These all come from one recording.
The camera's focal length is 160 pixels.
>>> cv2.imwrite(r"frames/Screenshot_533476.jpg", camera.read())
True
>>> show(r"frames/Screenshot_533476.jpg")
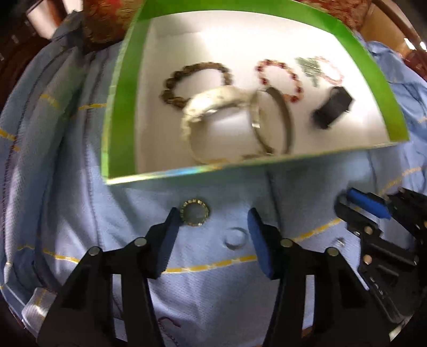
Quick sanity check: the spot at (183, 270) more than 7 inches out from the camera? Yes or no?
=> No.
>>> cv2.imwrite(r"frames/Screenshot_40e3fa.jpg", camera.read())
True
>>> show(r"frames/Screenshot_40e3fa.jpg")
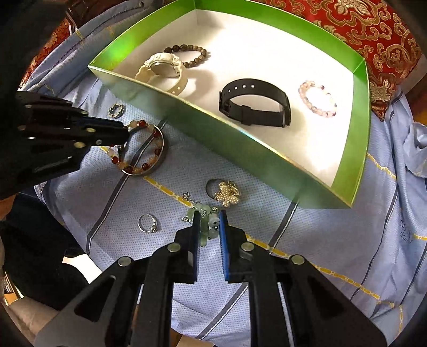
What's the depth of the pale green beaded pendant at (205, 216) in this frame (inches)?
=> 5.3 inches.
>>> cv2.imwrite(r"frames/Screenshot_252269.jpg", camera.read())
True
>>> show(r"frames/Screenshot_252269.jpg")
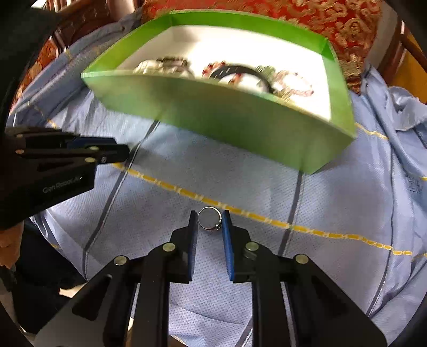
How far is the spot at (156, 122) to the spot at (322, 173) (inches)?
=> 6.8 inches.
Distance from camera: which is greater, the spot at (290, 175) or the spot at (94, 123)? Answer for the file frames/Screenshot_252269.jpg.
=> The spot at (94, 123).
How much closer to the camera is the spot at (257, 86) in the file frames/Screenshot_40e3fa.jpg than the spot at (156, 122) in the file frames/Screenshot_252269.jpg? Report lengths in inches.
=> 2.0 inches.
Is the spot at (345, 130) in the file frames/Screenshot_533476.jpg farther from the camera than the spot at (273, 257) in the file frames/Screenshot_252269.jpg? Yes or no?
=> Yes.
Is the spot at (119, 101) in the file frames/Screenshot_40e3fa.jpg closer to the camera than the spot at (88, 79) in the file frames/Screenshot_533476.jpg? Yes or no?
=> No.
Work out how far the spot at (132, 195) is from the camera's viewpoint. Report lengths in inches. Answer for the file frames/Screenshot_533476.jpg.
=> 4.0 inches.
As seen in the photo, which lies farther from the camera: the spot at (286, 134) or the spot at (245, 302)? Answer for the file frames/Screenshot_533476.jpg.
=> The spot at (286, 134).
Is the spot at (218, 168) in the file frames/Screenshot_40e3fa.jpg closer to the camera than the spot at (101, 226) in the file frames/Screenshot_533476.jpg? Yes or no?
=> No.
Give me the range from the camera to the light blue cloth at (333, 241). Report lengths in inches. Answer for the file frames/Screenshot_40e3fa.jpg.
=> 4.8 inches.
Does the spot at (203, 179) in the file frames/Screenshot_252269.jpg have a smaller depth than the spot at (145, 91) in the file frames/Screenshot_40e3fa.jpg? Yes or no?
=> No.
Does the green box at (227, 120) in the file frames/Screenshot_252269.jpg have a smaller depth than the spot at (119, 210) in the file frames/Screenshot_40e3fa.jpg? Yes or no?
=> Yes.
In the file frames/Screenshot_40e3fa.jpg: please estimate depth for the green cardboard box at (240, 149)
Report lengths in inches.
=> 4.2 inches.
